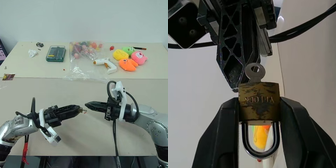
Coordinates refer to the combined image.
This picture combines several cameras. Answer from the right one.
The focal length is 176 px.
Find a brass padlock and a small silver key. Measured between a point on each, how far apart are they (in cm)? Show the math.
Brass padlock: at (258, 100), depth ≈ 9.3 cm
Small silver key: at (255, 71), depth ≈ 10.9 cm
Difference across the image ≈ 1.7 cm
Depth difference = 10.9 − 9.3 = 1.6 cm
Total distance = √(difference across the image² + depth difference²) = √(1.7² + 1.6²) = 2.3 cm
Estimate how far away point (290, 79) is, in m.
0.430
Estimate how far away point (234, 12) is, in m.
0.126
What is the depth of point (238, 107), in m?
0.091
